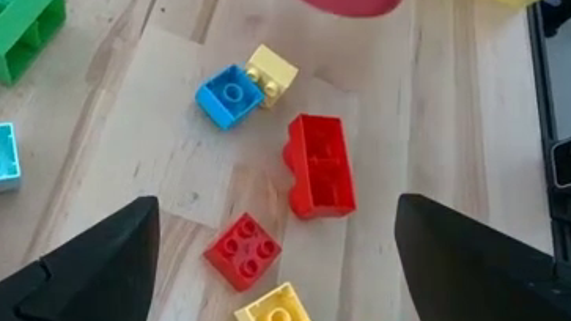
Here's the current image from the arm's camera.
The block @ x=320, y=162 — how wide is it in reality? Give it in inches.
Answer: 1.5
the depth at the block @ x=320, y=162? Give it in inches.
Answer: 12.6
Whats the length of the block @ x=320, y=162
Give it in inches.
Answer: 2.6
